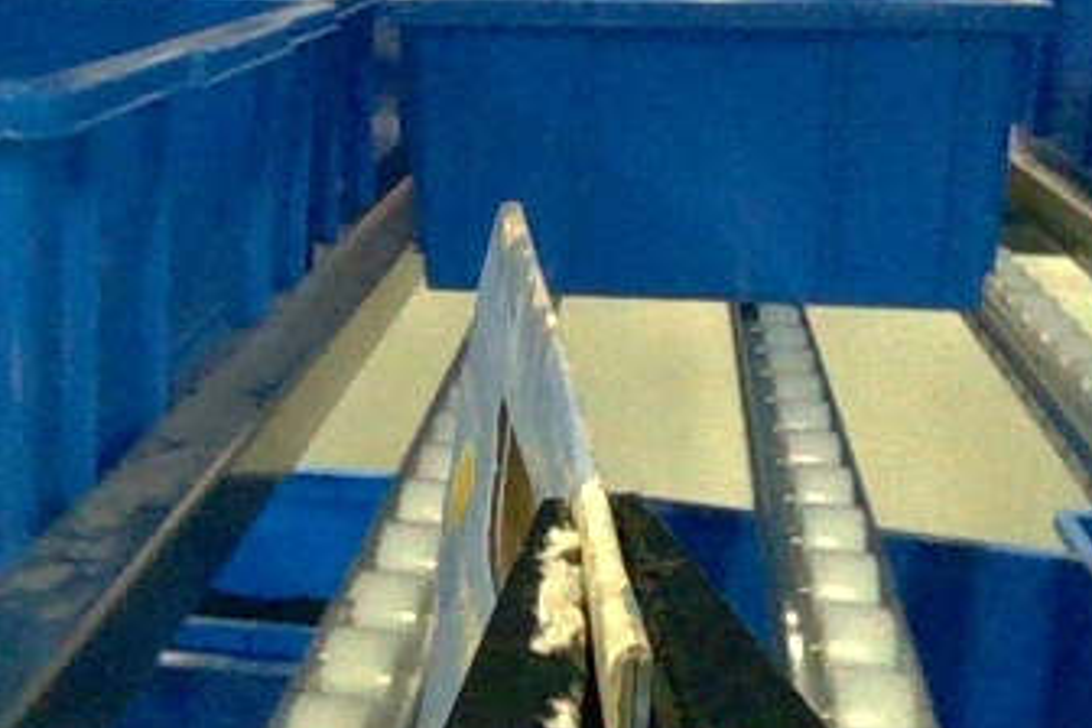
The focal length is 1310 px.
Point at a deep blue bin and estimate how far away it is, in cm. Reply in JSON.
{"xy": [797, 167], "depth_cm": 71.5}
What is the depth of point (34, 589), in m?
0.402
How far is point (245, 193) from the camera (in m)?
0.613
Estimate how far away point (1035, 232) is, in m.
0.938
